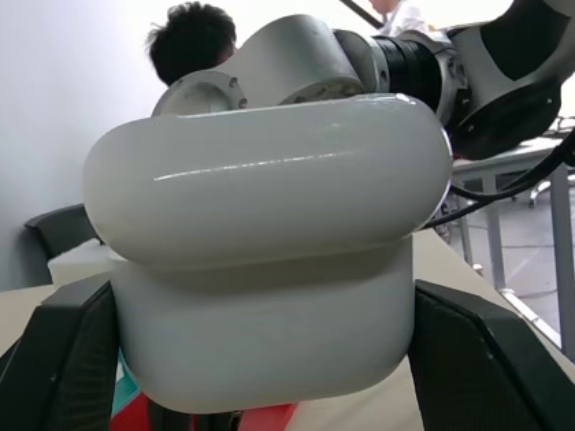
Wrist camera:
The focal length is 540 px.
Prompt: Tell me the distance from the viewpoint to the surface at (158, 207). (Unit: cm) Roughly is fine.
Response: About 7 cm.

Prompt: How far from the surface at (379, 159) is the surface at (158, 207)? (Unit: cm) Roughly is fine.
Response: My estimate is 3 cm.

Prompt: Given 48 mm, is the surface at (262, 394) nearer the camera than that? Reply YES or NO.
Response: NO

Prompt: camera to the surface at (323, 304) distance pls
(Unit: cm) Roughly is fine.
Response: It's about 9 cm away.

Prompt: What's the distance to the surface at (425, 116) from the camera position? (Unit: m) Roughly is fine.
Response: Maybe 0.08 m.

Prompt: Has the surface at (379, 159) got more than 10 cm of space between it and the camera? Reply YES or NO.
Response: NO

